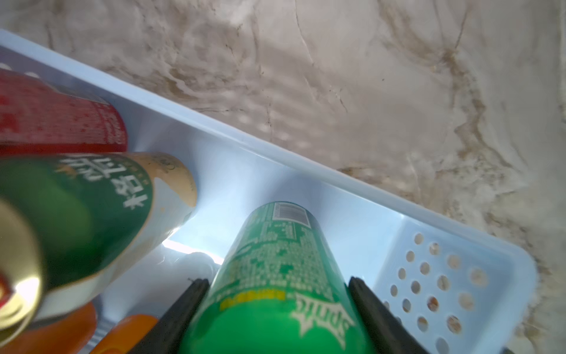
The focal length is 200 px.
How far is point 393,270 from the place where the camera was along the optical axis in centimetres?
16.9

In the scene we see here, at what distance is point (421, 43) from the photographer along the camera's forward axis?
6.34 inches

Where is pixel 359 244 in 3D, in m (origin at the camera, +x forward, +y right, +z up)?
(0.179, 0.073, -0.057)

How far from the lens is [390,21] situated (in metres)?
0.159

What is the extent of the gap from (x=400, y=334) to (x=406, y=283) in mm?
115

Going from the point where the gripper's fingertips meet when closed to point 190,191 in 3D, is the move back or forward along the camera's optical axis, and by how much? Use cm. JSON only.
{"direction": "forward", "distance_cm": 6.2}

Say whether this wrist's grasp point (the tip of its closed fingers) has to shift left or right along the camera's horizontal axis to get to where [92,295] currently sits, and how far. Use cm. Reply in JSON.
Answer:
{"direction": "left", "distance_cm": 7.6}

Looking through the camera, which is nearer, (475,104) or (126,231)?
(126,231)

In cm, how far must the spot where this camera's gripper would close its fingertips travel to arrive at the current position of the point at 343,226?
10.0

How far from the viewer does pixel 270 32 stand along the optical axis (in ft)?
0.528

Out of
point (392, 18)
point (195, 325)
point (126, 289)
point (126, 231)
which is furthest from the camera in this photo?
point (126, 289)

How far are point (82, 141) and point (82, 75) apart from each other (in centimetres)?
5.9

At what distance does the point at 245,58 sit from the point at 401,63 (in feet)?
0.421

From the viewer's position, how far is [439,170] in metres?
0.174

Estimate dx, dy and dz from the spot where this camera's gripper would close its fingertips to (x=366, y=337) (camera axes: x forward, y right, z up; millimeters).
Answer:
(-32, 27, 3)

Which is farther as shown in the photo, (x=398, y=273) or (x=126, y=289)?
(x=126, y=289)

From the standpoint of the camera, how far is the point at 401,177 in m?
0.175

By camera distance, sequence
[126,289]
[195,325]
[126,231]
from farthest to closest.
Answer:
[126,289] → [126,231] → [195,325]

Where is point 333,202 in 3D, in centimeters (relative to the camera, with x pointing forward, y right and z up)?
(17.5, 4.8, -2.2)

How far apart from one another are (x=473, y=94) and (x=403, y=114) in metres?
0.059

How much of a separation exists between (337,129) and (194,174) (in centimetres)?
12.9

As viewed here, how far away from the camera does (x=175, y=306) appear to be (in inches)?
2.94

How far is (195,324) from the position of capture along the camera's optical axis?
63 mm

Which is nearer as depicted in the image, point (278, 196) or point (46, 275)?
point (46, 275)

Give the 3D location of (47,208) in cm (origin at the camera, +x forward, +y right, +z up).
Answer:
(6.6, -7.7, -1.0)

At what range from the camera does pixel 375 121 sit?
16.9 centimetres

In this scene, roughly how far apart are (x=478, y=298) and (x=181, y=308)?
15.2 cm
